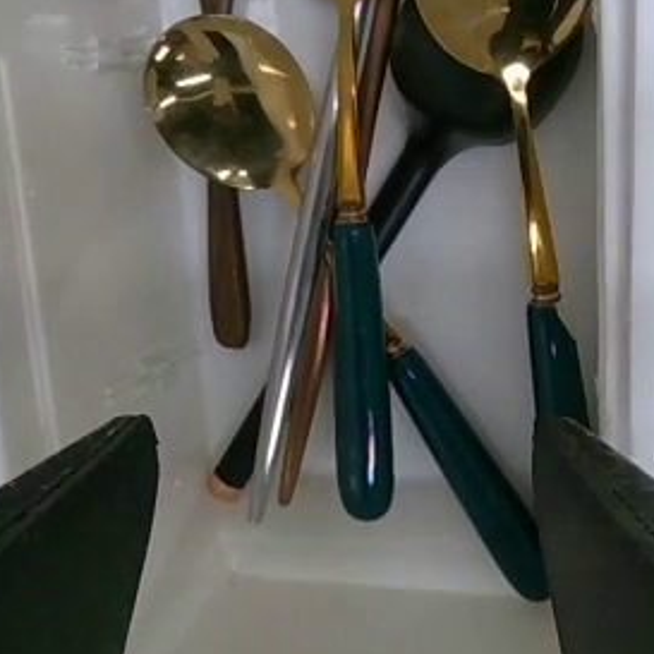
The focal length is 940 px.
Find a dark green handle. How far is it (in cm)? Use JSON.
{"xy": [362, 410], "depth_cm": 25.1}
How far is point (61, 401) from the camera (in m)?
0.226
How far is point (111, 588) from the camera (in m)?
0.127
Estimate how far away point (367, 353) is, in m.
0.247
